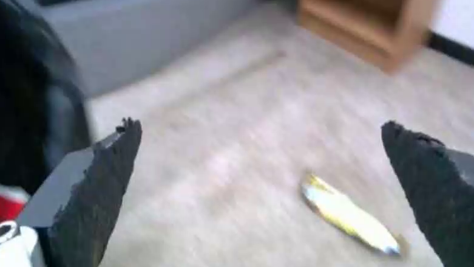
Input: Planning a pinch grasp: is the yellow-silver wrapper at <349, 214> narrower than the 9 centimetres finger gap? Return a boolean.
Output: True
